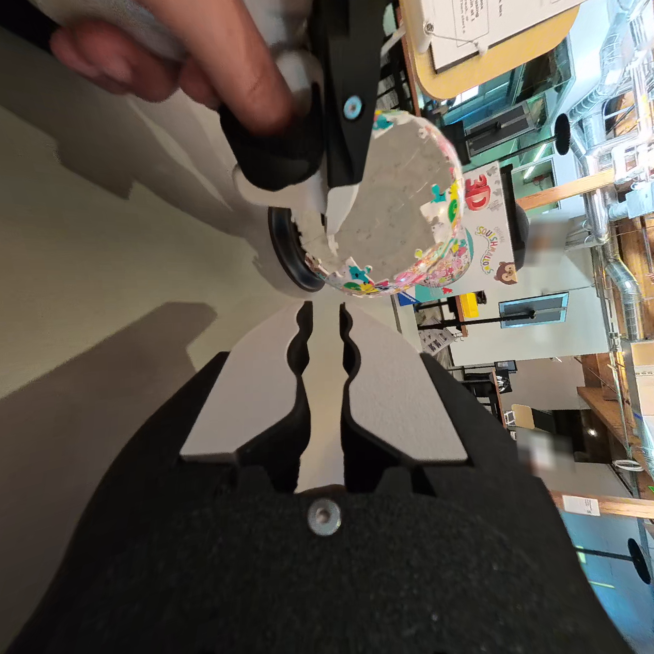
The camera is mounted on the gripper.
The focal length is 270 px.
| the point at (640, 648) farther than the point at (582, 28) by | 30.2 inches |
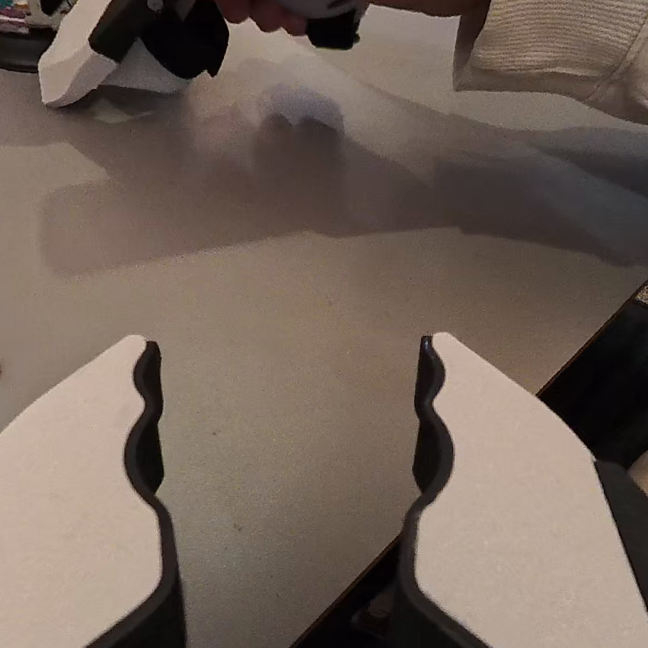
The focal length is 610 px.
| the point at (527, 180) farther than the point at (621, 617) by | 9.9 inches |
